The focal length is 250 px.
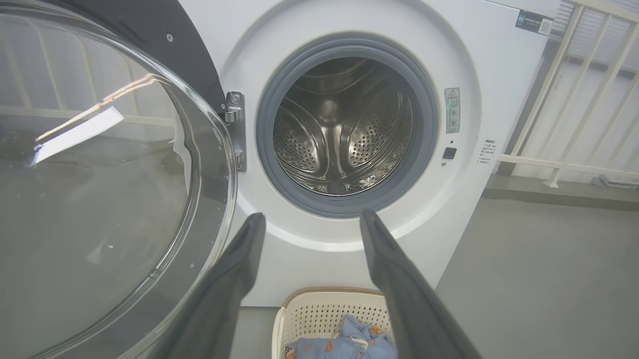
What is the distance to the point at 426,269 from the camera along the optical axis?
1.919 ft

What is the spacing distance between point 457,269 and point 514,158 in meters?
0.88

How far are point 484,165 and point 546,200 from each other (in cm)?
118.7

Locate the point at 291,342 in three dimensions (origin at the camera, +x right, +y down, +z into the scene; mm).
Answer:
(-56, 363, 525)

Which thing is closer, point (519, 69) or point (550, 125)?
point (519, 69)

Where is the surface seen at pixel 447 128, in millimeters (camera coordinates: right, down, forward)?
(236, -81, 449)

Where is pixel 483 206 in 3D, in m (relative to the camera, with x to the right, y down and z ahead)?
(0.823, 0.167, 1.218)

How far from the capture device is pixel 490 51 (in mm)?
378

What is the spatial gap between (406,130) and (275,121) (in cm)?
23.9

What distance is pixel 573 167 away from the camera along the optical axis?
49.59 inches

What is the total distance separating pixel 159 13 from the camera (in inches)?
8.93

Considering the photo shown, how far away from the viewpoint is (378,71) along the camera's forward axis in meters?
0.41

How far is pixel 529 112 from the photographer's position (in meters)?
1.20

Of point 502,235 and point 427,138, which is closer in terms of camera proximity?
point 427,138

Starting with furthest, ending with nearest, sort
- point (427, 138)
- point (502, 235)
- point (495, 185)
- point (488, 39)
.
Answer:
point (495, 185), point (502, 235), point (427, 138), point (488, 39)

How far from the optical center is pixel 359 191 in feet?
1.71

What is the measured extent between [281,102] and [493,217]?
120.5 centimetres

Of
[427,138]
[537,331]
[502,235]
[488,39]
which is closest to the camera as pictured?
[488,39]

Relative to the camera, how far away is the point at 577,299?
738 millimetres

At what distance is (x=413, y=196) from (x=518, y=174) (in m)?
1.29

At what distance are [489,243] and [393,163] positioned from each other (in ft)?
2.55

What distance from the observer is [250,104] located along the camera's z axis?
0.41 meters

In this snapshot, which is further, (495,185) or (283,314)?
(495,185)
